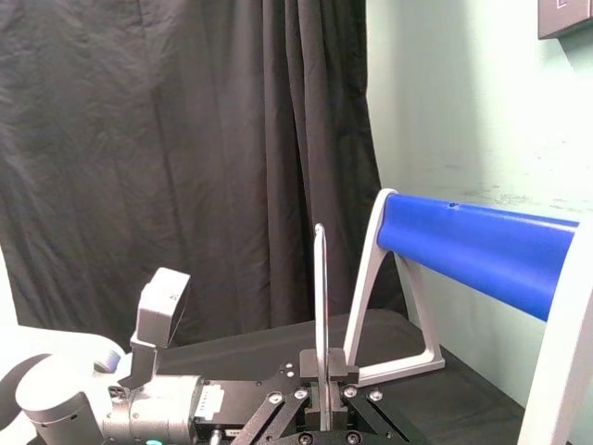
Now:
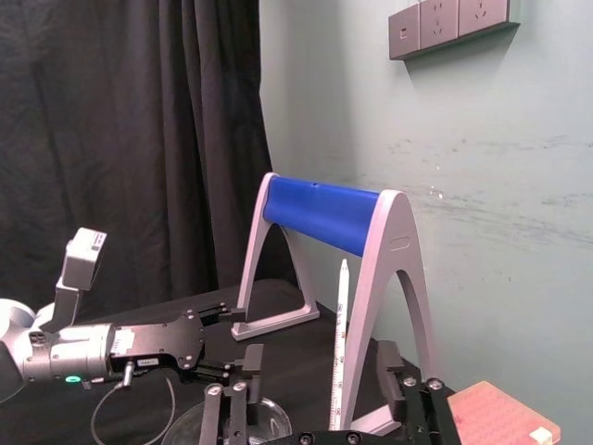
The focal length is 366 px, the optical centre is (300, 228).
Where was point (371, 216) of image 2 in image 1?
[561, 260]
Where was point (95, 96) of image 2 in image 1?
[203, 115]
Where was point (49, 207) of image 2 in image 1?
[162, 223]
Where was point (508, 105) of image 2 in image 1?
out of view
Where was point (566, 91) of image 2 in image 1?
out of view
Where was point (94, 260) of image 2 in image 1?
[170, 312]
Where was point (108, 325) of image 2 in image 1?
[196, 378]
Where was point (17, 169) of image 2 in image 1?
[137, 188]
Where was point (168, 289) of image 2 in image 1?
[267, 308]
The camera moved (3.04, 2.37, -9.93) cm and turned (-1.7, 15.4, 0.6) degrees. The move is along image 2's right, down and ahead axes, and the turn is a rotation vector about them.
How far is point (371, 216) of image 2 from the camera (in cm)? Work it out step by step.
Match in image 1: (561, 260)
Lens distortion: small
Corrected for the turn = (561, 260) rotated by (1.7, -15.4, -0.6) degrees = (434, 244)
Shift in x = 434 - 371 = 63 px
Pixels from centre = 434 - 300 = 134 px
Depth = (focal length * move right - pixels from centre * move ahead) / shift = (366 * 3.04 - 134 * (-9.93)) / 63 = (1112.64 - (-1330.62)) / 63 = 2443.26 / 63 = 38.8 cm
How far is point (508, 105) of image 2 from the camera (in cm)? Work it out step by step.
Match in image 1: out of view, so can't triangulate
Estimated depth: about 61.5 cm
